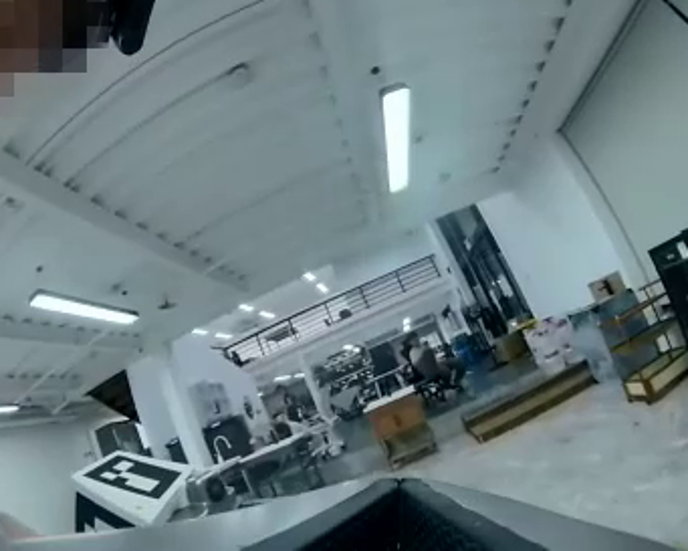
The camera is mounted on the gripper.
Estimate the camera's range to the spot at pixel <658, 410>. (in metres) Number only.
1.29
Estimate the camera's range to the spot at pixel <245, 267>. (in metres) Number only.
4.00
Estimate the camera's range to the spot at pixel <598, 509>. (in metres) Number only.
0.88
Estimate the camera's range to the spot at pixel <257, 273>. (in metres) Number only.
4.18
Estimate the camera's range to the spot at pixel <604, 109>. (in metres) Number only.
2.11
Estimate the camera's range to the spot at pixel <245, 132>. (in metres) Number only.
2.20
